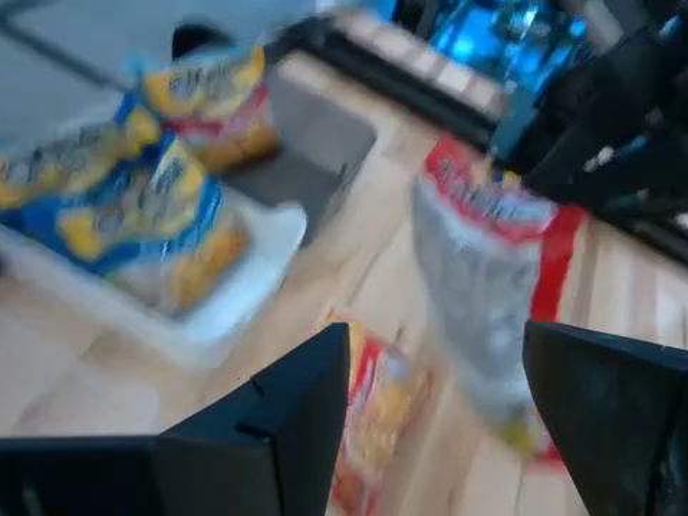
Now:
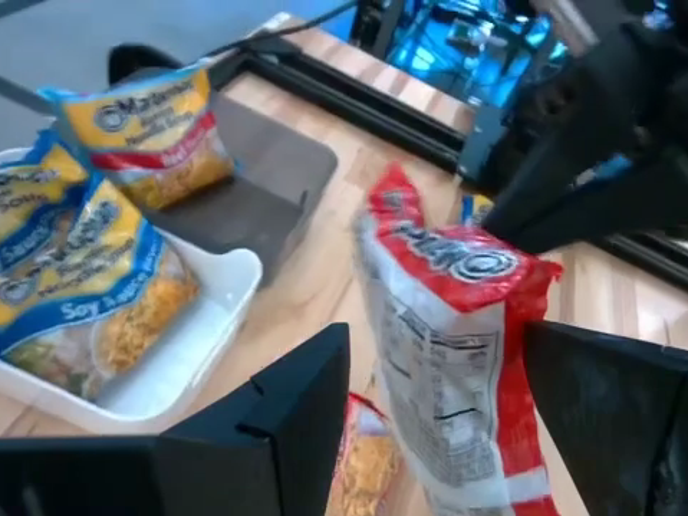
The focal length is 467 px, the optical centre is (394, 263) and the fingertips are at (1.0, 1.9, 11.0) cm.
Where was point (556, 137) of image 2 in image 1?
[581, 119]
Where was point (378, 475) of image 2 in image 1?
[400, 411]
